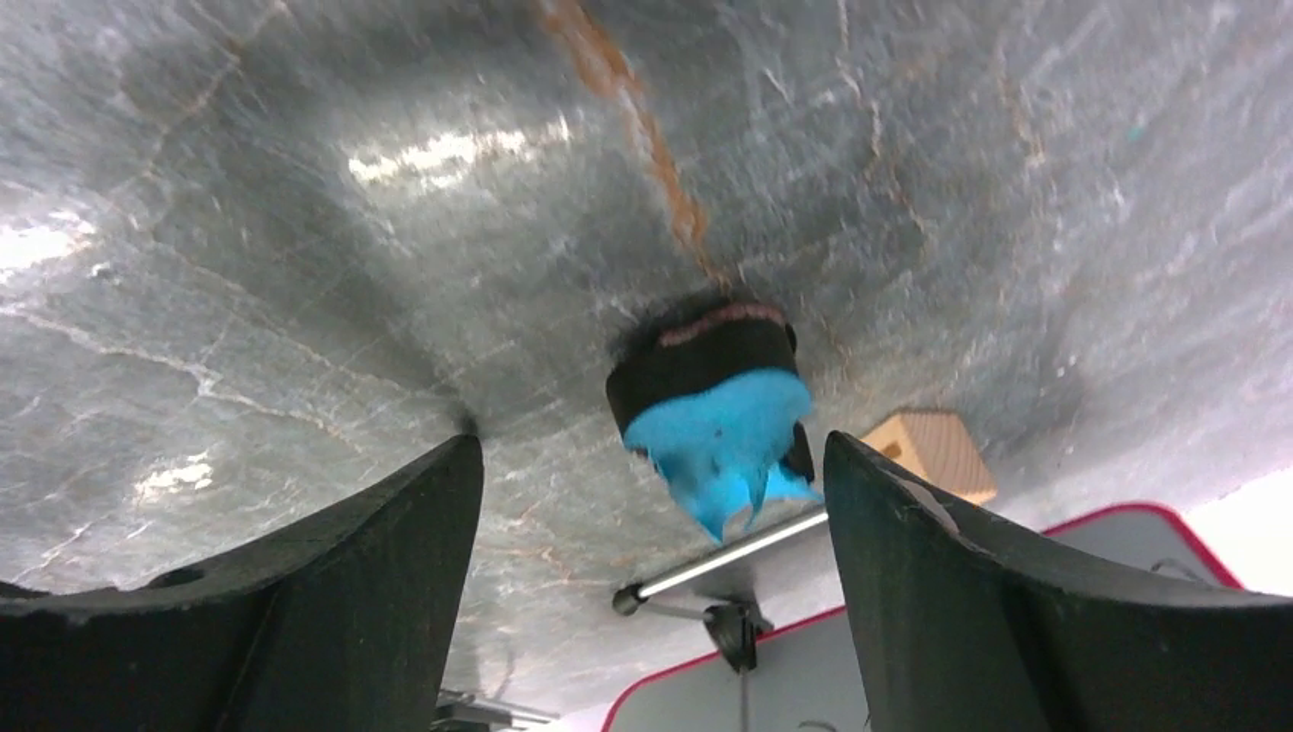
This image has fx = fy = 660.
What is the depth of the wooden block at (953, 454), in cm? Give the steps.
Physical size ≈ 3.9 cm
Endpoints: (889, 418), (992, 477)
Size in the image = √((992 − 889)² + (477 − 418)²) = 119 px
Depth = focal length × physical size ÷ size in the image = 660 × 3.9 ÷ 119 = 21.6 cm
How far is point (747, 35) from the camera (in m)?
0.08
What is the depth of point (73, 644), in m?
0.05
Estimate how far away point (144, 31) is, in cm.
6.4
